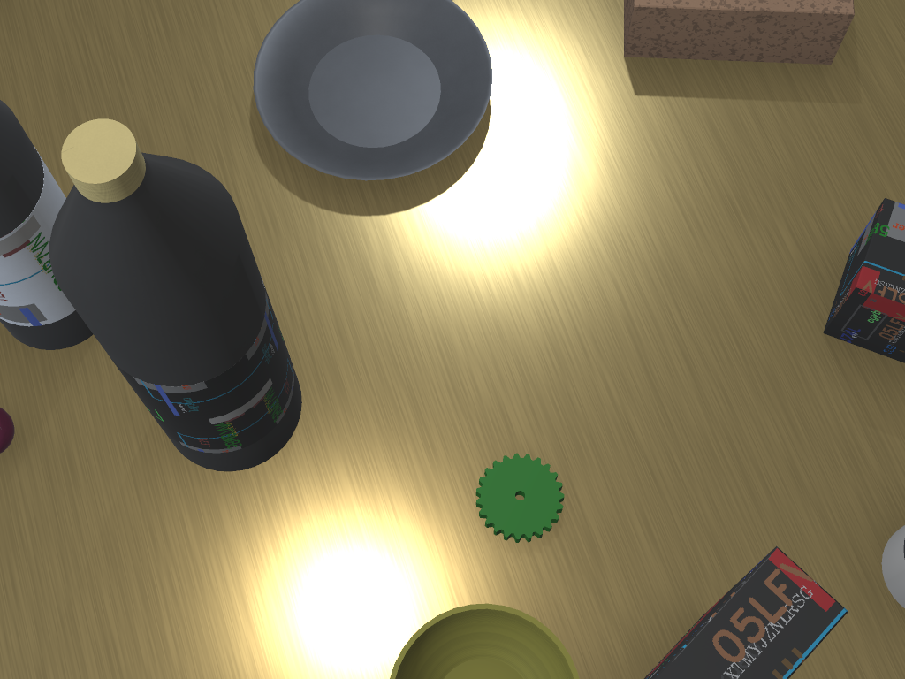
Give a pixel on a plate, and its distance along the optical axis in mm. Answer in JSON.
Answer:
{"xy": [372, 84], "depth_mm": 868}

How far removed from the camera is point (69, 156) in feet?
1.624

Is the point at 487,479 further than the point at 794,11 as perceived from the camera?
No

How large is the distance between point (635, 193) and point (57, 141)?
0.399 m

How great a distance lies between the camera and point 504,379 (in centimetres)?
78.9

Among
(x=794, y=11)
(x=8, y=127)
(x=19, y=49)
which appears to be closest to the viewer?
(x=8, y=127)

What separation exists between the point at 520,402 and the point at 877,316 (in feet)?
0.735

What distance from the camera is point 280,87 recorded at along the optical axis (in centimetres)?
85.7

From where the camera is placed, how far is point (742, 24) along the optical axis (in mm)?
838

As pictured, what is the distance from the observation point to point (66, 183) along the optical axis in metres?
0.845

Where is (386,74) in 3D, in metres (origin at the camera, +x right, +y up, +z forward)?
(-0.046, 0.186, 0.871)

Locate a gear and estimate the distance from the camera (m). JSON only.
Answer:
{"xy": [516, 511], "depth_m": 0.747}

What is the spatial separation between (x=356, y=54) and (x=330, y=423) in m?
0.274

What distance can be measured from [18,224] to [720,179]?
17.91 inches

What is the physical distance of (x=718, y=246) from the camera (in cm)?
82.3

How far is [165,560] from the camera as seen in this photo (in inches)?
29.42

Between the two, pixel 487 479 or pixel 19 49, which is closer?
pixel 487 479

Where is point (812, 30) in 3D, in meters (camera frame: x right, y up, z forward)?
(0.245, 0.210, 0.841)

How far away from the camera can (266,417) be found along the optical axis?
28.14 inches
